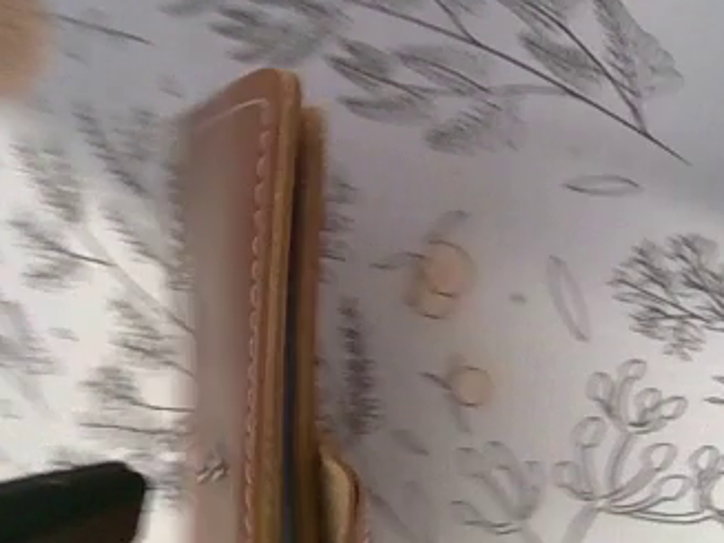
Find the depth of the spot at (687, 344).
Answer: 146 millimetres
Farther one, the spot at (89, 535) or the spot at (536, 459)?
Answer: The spot at (536, 459)
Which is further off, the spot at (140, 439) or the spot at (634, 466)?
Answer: The spot at (140, 439)
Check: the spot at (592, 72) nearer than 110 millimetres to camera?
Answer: No
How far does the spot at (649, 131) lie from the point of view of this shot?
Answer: 146 millimetres
